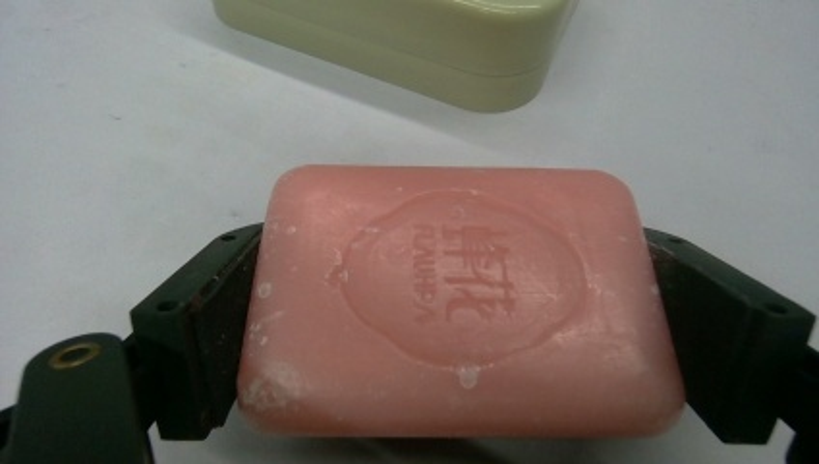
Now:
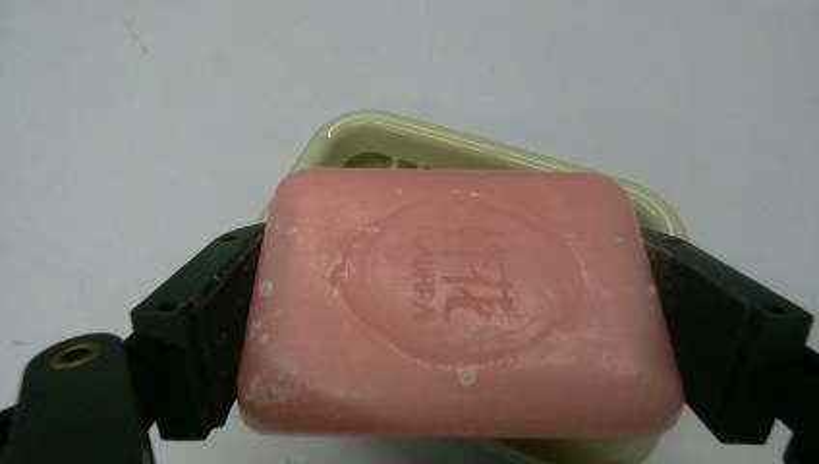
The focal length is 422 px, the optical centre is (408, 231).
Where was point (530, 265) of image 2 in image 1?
moved
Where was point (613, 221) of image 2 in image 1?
moved
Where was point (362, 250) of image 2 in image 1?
moved
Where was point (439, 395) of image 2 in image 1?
moved
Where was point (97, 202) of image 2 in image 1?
out of view
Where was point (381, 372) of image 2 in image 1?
moved
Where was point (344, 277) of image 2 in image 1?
moved
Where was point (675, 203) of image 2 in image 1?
out of view
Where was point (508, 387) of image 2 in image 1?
moved
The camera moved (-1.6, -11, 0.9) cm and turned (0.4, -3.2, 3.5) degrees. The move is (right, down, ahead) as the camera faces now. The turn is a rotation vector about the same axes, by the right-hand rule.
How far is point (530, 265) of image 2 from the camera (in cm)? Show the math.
In image 1: it moved, so can't triangulate
Depth ≈ 7.6 cm
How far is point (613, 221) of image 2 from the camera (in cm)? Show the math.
In image 1: it moved, so can't triangulate
Depth ≈ 8.2 cm
